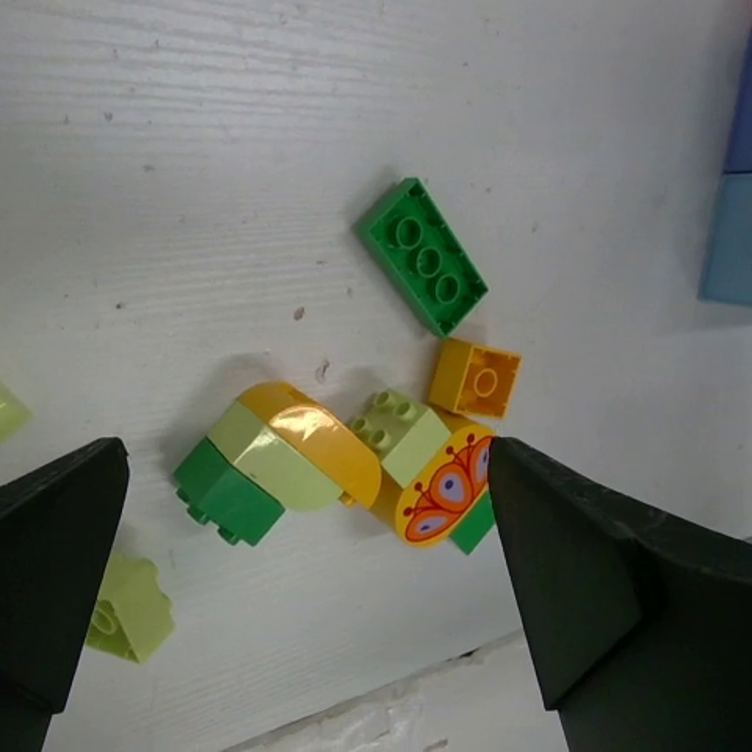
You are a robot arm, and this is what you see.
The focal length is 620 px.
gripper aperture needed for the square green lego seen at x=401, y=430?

Roughly 3.8 cm.

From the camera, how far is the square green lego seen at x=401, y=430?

It's roughly 25.6 cm from the lens.

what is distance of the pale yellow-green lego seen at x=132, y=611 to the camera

Close to 21.4 cm.

